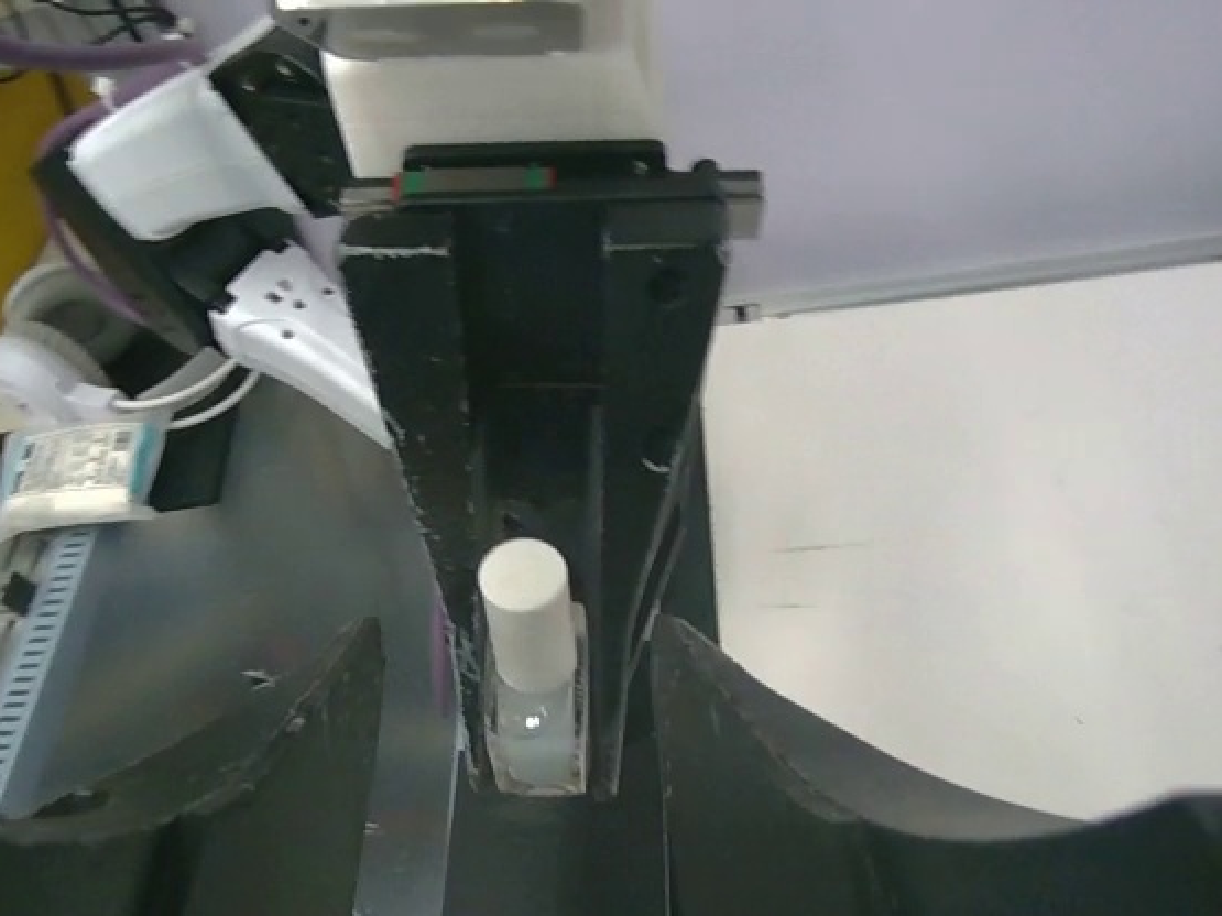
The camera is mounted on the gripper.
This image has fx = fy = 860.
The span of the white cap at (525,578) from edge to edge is 15 mm.
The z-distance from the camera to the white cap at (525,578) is 150 mm.
